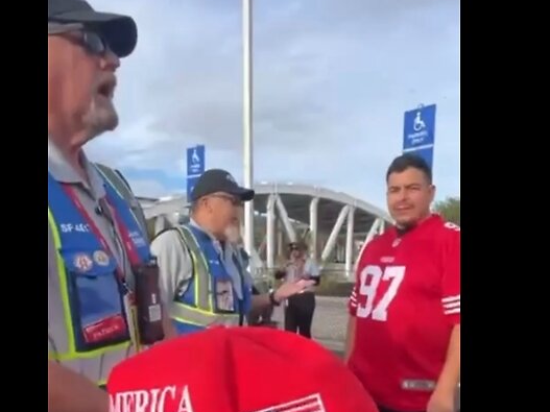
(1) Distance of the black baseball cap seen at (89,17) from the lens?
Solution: 1.52 m.
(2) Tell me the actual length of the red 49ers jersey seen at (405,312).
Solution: 0.69 m.
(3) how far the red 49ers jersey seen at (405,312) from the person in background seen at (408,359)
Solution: 0.17 m.
